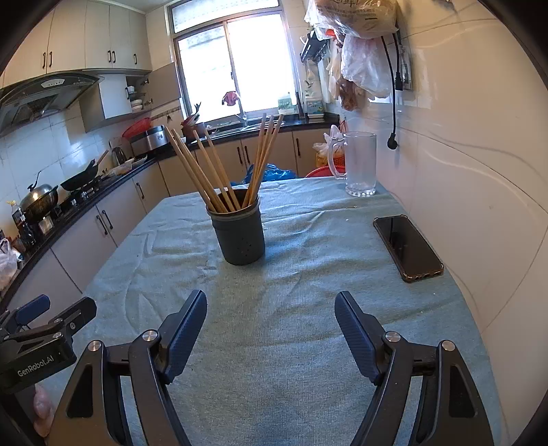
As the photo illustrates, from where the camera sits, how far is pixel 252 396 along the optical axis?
0.555 ft

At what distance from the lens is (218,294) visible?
0.296 metres

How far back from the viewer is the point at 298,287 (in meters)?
0.286

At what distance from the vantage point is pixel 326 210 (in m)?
0.438

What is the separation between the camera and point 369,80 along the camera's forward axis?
481 mm

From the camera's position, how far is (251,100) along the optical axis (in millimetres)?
1703

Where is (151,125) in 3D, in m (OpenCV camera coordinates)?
(-1.248, -1.175, 1.734)

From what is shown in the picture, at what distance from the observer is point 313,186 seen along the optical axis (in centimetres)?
56.0

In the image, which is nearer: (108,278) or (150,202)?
(108,278)

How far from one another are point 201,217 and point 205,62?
2.002m

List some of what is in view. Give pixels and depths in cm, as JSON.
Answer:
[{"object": "holder", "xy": [240, 233], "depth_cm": 30.5}]

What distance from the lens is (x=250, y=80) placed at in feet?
5.214

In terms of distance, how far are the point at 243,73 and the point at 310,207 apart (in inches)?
73.78

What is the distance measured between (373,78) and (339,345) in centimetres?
72.8

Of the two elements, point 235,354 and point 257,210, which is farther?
point 257,210

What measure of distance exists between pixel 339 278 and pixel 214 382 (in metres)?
0.214

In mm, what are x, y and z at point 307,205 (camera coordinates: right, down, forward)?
(86, -73, 472)
